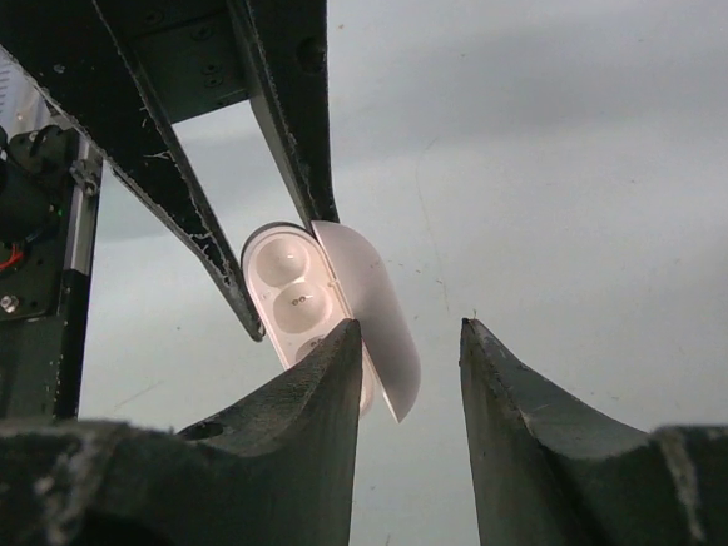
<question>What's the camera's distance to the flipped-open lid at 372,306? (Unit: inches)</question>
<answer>About 5.7 in.</answer>
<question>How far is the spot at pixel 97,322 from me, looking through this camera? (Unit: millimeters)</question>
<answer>Roughly 485 mm from the viewpoint.</answer>
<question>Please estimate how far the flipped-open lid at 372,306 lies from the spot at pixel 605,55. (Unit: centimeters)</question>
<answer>Roughly 45.2 cm.</answer>
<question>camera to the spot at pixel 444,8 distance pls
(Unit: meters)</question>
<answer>About 0.535 m.</answer>
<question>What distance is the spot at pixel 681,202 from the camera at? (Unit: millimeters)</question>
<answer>It's about 413 mm away.</answer>
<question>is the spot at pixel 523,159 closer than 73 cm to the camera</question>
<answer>yes</answer>
